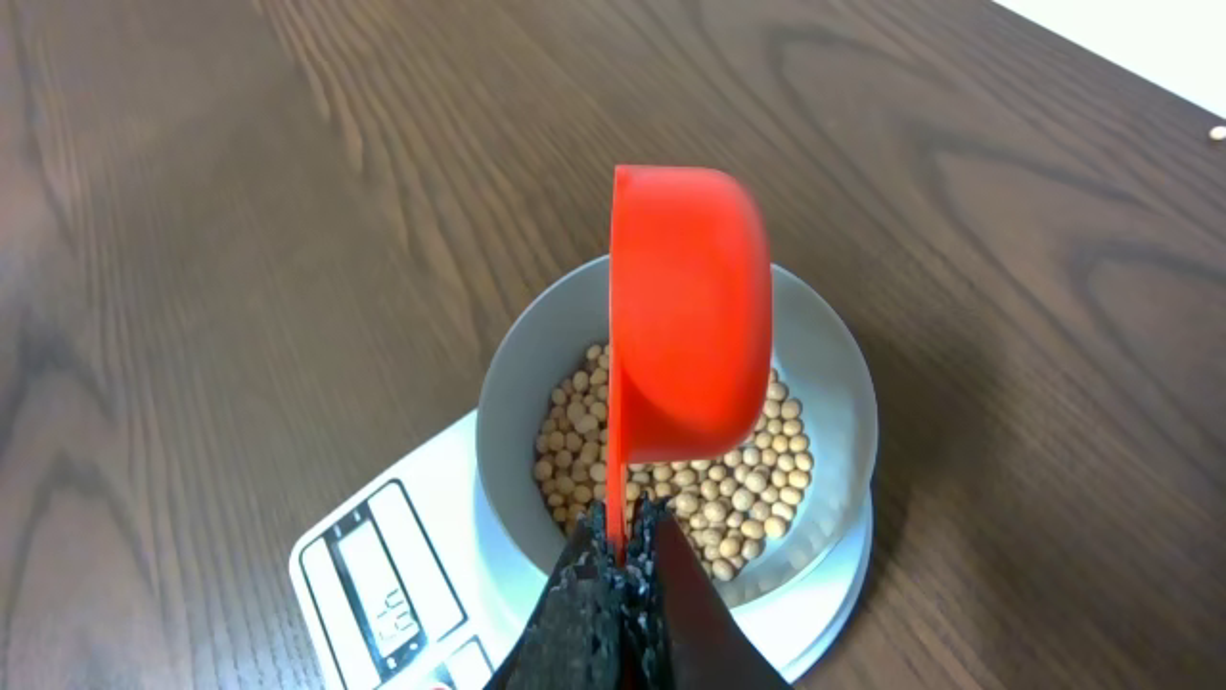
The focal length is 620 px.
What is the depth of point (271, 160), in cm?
40.6
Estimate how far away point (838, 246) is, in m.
0.299
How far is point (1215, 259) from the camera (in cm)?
26.3
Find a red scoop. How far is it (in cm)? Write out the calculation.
Location: (684, 305)
Edge pixels: (612, 358), (769, 360)
Span in pixels = √((769 − 612)² + (360 − 358)²) = 157 px
Physical span ≈ 2.6 cm
Depth = focal length × physical span ÷ span in pixels = 620 × 2.6 ÷ 157 = 10.3 cm
